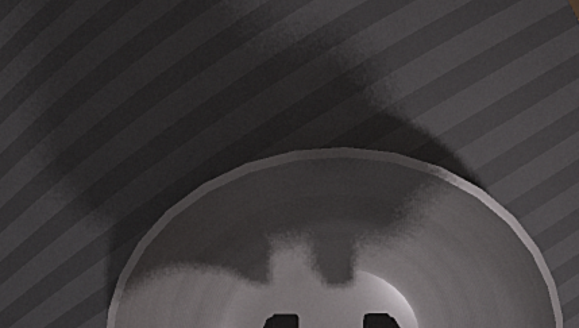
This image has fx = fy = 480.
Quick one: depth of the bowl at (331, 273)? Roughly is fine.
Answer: 19 cm
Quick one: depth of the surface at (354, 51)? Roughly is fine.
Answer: 18 cm
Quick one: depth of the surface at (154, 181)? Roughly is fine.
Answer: 19 cm
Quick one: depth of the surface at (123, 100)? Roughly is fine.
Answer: 19 cm
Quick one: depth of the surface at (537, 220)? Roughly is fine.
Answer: 18 cm
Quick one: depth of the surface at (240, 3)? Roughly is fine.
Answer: 18 cm
